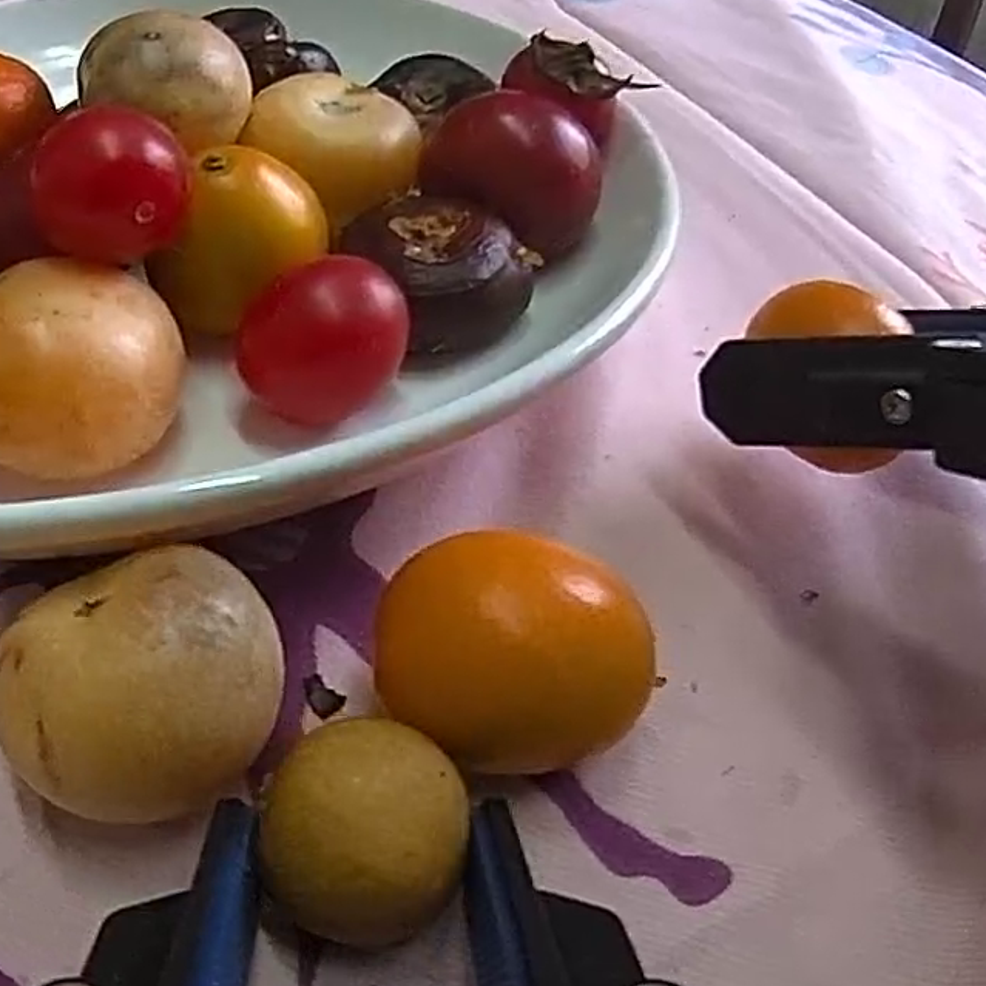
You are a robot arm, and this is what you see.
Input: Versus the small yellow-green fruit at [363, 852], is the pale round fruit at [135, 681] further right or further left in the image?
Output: Left.
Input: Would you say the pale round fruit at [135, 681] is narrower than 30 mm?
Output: No.
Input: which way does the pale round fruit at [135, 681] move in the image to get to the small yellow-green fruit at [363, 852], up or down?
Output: Down.
